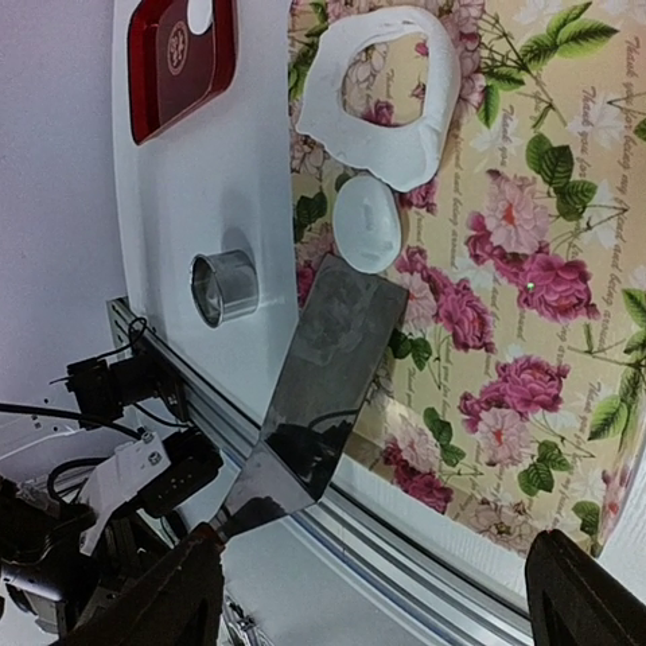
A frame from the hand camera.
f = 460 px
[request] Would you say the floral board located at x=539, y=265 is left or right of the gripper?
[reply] right
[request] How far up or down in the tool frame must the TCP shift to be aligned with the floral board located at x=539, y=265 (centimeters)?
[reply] up by 2.9
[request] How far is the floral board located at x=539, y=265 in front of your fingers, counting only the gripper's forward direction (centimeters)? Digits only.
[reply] 11.1
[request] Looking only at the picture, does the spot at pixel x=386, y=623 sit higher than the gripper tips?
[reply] no
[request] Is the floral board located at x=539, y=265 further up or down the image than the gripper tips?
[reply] up
